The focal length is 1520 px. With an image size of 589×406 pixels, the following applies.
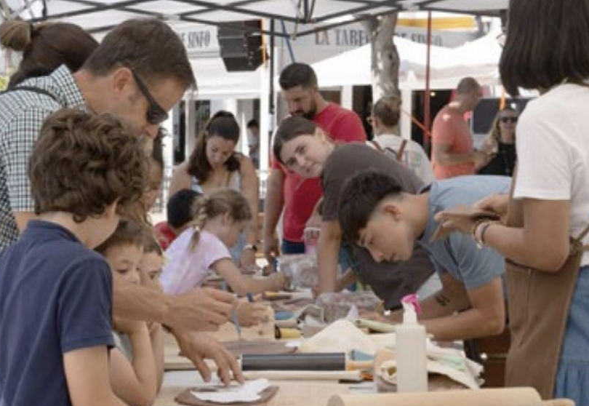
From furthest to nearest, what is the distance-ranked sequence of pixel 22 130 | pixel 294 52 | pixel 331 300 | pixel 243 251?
pixel 294 52 → pixel 243 251 → pixel 331 300 → pixel 22 130

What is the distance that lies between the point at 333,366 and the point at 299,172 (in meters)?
2.74

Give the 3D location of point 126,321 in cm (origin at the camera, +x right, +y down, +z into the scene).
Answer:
(-37, 26, 337)

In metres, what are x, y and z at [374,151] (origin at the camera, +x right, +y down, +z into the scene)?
(0.31, -0.20, 5.97)

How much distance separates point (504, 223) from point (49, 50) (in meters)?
1.25

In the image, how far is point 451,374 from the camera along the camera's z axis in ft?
11.3

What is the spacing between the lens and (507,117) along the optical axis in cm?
1223

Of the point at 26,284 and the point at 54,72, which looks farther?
the point at 54,72

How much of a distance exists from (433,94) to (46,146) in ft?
89.0

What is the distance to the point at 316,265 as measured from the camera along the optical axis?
6.28 metres

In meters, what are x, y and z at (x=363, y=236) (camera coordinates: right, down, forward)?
(0.19, 0.09, 4.15)

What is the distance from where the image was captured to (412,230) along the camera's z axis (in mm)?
4172

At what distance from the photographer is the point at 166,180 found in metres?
26.0

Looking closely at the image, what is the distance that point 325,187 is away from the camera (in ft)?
20.1

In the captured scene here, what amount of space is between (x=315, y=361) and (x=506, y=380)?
1.93ft

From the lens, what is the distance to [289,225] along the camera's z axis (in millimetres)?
8210

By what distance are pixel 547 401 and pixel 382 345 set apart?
116cm

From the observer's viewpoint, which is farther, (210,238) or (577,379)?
(210,238)

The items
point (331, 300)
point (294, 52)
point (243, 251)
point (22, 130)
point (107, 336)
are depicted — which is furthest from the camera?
point (294, 52)

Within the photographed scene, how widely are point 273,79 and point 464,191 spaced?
1014 centimetres

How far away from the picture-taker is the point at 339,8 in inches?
475

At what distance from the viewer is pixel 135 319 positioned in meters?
3.14

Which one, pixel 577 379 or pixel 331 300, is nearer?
pixel 577 379
